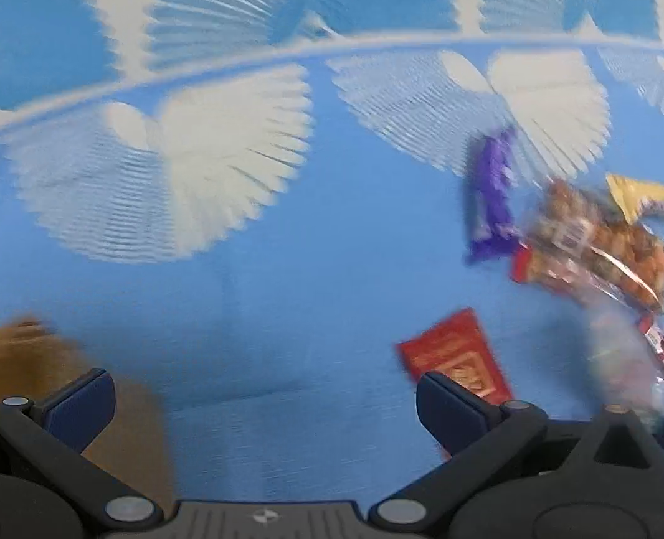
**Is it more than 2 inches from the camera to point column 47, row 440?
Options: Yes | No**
Yes

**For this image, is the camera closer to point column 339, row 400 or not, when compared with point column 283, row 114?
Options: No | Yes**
Yes

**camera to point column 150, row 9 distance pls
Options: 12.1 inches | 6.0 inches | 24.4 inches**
12.1 inches

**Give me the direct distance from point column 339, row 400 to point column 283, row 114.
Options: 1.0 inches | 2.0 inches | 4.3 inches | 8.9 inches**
8.9 inches

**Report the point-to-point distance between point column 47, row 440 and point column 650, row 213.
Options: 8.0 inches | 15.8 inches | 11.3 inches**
15.8 inches

